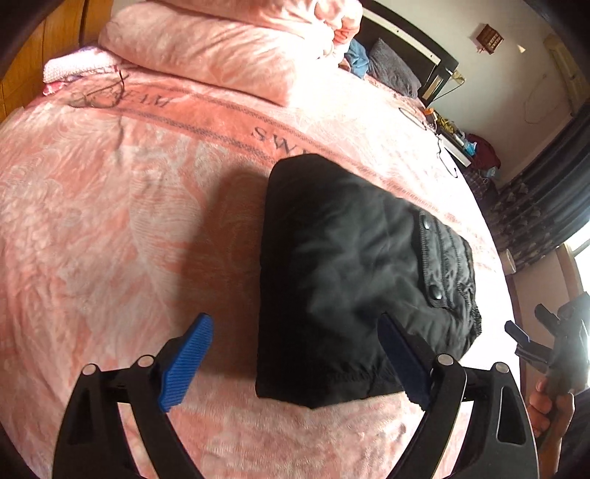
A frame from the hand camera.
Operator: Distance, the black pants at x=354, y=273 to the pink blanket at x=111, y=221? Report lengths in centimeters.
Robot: 24.4 cm
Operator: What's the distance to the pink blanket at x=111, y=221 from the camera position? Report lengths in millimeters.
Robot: 177 mm
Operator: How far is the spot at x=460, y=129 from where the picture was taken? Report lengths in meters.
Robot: 1.431 m
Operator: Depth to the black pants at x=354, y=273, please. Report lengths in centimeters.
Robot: 17.6 cm
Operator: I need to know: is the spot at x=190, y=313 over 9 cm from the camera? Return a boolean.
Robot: true
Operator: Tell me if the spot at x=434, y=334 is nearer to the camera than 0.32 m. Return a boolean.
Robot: true
